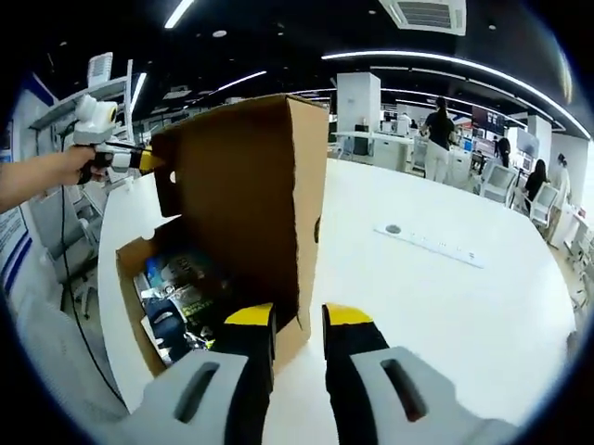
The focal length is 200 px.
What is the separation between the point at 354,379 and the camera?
4.6 centimetres

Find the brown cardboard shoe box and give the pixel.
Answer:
(132,320)

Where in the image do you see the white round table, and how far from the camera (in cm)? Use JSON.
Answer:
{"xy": [445, 306], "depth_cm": 22.1}

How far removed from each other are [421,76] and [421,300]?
594.6 cm

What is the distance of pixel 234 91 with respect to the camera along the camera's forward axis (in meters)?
5.503

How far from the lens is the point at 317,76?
5033mm

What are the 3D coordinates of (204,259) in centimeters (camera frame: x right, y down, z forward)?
(-14.8, 6.3, 28.0)

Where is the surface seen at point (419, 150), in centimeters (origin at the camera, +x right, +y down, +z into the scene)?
(177.3, -99.9, 232.5)

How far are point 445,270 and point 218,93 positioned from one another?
750.1 centimetres

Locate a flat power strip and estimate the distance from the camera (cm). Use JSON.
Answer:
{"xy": [430, 244], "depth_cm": 36.4}

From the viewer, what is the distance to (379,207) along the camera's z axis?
532 millimetres

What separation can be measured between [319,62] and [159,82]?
4.373 metres

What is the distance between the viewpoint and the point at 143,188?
0.865 m

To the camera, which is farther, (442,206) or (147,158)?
(442,206)

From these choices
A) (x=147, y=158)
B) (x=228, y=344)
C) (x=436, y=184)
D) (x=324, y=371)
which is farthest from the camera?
(x=436, y=184)

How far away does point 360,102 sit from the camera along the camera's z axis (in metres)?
4.532

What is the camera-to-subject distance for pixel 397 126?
14.250ft

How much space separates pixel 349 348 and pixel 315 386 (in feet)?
0.527

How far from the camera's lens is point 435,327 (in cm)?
19.5

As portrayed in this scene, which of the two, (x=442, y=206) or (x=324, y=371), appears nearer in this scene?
(x=324, y=371)
